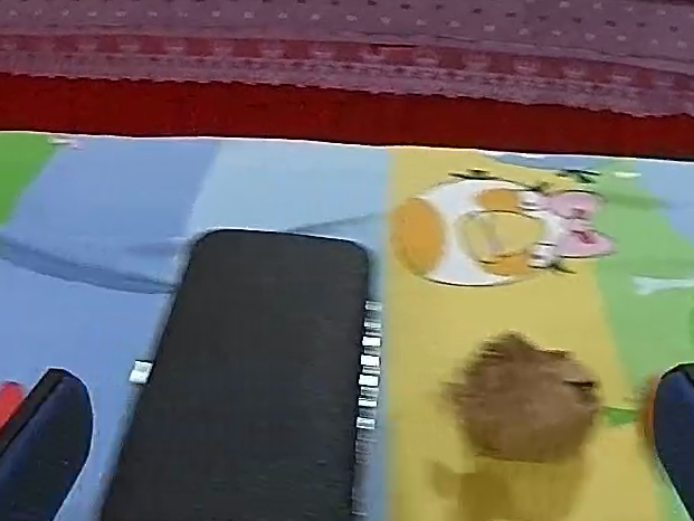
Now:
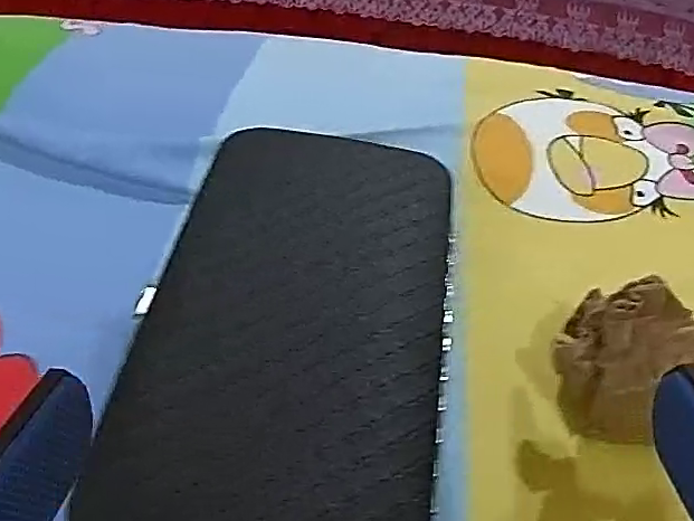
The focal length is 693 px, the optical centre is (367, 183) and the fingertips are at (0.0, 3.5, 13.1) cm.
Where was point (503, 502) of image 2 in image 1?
[417, 507]
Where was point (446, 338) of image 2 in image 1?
[368, 385]
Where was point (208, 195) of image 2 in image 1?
[185, 287]
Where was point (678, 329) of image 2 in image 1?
[540, 369]
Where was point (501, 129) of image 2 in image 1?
[417, 212]
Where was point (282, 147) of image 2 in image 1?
[238, 243]
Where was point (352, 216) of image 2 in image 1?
[296, 293]
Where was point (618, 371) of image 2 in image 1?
[497, 404]
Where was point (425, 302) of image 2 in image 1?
[352, 356]
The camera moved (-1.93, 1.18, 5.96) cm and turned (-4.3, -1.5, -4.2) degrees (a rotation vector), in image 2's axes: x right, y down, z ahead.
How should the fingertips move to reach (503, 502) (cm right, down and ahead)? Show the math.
Match in image 1: (417, 507)
Lens distortion: too large to triangulate
Depth by eye ≈ 15.7 cm
Right of the camera ≈ 3.4 cm
Down from the camera ≈ 8.0 cm
Offset = (right, down, depth) − fingertips = (3.4, 8.0, 15.7) − (0.0, 3.5, 13.1) = (3.4, 4.5, 2.6) cm
Is that point where the fingertips would close? no
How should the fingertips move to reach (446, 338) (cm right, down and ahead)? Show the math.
Match in image 1: (368, 385)
Lens distortion: small
Without the rotation = (368, 385) rotated by (4.3, 1.5, 4.2) degrees = (373, 330)
Disparity in x = 373 − 446 = -73 px
Pixels from centre = 373 − 367 = 6 px
Depth = (focal length × move right − pixels from centre × move ahead) / disparity = (693 × (-1.93) − 6 × 5.96) / (-73) = (-1337.49 − 35.76) / (-73) = -1373.25 / (-73) = 18.8 cm
Right of the camera = (x − centre x) × depth / focal length = (446 − 367) × 18.8 / 693 = 2.1 cm
Down from the camera = (y − centre y) × depth / focal length = (338 − 183) × 18.8 / 693 = 4.2 cm
Offset = (right, down, depth) − fingertips = (2.1, 4.2, 18.8) − (0.0, 3.5, 13.1) = (2.1, 0.7, 5.7) cm
Is that point where the fingertips would close? no
